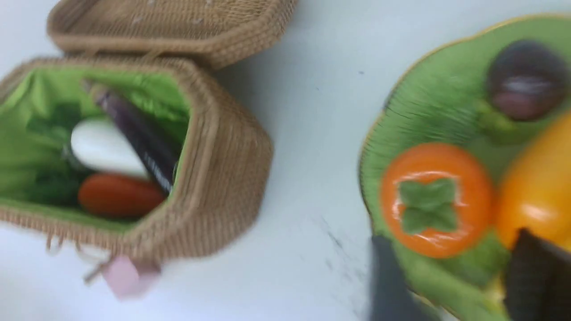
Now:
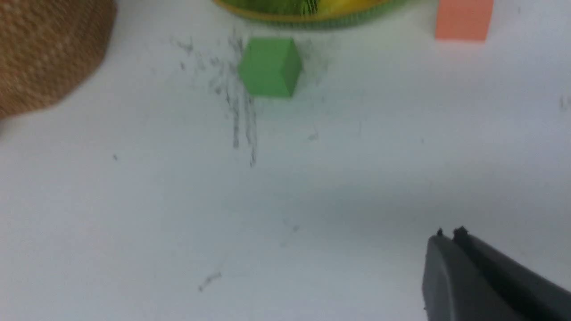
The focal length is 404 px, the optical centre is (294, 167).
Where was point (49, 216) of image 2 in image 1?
out of view
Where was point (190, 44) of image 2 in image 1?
[339, 239]
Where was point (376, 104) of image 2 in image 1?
out of view
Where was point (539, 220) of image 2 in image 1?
out of view
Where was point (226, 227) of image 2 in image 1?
out of view
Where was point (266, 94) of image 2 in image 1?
out of view
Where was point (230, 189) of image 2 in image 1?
out of view
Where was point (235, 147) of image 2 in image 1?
out of view
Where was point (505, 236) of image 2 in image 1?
out of view
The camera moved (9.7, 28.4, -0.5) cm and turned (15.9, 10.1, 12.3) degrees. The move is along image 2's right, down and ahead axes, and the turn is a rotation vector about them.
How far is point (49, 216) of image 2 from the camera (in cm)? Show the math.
Match in image 1: out of view, so can't triangulate
Depth ≈ 30.8 cm
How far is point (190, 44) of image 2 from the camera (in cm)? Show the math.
Match in image 1: (339, 239)
Lens distortion: small
Corrected for the turn = (339, 239) rotated by (-15.9, -10.1, -12.3) degrees = (297, 358)
Shift in y = 358 − 44 = 314 px
Pixels from centre = 358 − 167 = 191 px
Depth = (focal length × move down − pixels from centre × move ahead) ÷ shift = (404 × 28.4 − 191 × (-0.5)) ÷ 314 = (11473.6 − (-95.5)) ÷ 314 = 11569.1 ÷ 314 = 36.8 cm
